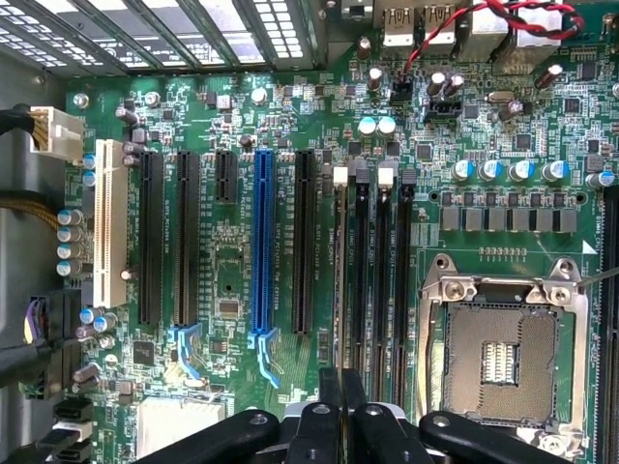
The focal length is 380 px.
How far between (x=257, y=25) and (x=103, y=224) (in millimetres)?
123

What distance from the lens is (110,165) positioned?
0.627ft

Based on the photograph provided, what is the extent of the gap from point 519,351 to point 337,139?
13.6 centimetres

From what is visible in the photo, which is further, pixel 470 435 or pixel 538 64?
pixel 538 64

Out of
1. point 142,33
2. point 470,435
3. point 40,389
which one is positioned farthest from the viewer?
point 40,389

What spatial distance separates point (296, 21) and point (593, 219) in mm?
161

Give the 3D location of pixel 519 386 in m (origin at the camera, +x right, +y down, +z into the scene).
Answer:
(0.101, 0.072, 0.181)

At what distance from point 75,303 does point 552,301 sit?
242 millimetres

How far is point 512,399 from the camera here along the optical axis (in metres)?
0.18

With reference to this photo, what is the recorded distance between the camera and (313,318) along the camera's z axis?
0.639 feet

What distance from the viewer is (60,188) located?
8.30 inches

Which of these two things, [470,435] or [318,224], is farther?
[318,224]

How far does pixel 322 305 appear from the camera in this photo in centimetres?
19.4

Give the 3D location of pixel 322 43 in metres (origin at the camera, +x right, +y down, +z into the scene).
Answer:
(0.006, -0.090, 0.177)

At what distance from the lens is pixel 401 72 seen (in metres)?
0.17

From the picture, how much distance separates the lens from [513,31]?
0.505ft

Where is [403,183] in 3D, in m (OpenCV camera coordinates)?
(0.042, -0.024, 0.170)

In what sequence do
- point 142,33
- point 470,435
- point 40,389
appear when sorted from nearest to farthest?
1. point 470,435
2. point 142,33
3. point 40,389

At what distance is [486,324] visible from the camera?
0.18 m

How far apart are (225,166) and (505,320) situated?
0.16 m

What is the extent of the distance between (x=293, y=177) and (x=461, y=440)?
0.14 metres

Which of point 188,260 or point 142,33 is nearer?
point 142,33

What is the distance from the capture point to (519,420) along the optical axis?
18.0 centimetres
